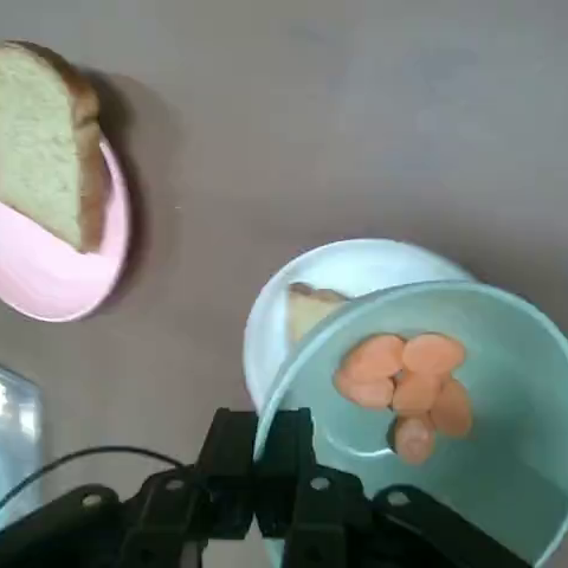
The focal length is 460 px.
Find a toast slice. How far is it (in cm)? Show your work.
Location: (47, 172)
Edge pixels: (38, 45), (52, 232)
Size in the image = √((52 - 38)² + (232 - 45)²) = 188 px
Actual size ≈ 13.9 cm
Depth = focal length × actual size / size in the image = 460 × 13.9 / 188 = 34.0 cm
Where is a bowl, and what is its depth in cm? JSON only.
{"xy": [514, 478], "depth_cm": 16.3}
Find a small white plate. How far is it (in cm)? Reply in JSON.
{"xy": [357, 266], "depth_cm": 31.0}
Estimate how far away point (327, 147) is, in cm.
30.3
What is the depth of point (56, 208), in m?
0.365
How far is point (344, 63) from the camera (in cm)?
28.7
